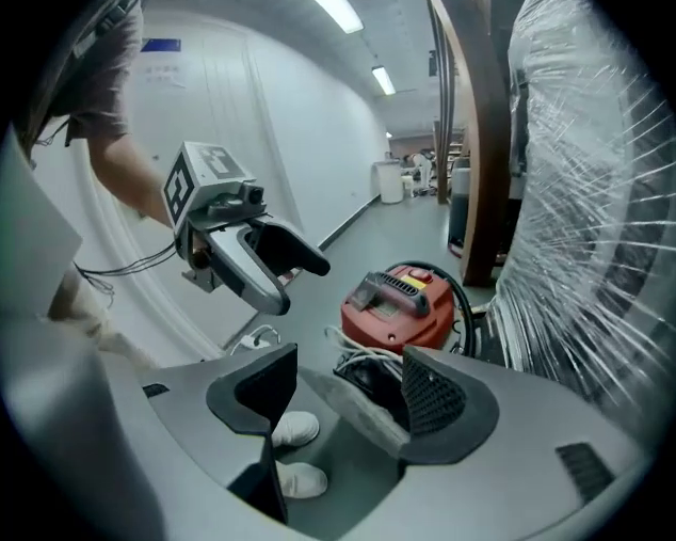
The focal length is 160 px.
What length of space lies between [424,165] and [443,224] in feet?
7.833

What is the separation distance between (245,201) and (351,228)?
1.959 meters

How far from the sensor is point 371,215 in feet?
7.809

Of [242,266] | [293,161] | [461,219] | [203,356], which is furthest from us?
[293,161]

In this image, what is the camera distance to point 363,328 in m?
0.273

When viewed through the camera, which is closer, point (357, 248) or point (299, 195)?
point (299, 195)

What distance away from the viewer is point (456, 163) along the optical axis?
0.773 meters

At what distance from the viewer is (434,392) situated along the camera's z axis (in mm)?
56

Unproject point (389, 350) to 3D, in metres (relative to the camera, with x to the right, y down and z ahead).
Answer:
(0.083, 0.131, 0.240)

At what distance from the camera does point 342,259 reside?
1425mm

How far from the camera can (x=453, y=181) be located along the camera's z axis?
2.746 ft

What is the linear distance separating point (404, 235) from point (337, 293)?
1.020 metres

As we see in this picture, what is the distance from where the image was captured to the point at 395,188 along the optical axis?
2.698 metres

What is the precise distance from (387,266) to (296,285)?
72.2cm

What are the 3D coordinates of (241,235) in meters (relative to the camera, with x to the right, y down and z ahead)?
(-0.089, -0.032, 0.135)

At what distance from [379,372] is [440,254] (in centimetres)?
125.0

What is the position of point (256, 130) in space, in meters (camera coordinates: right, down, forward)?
(-0.563, -0.946, 0.821)

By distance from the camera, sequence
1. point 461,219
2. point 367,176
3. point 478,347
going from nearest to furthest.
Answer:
point 478,347 → point 461,219 → point 367,176

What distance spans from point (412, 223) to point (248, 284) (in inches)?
81.17

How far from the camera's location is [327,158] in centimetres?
160.5

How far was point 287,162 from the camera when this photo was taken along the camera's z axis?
113.3cm

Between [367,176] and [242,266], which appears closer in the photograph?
[242,266]

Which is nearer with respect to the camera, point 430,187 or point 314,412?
point 314,412
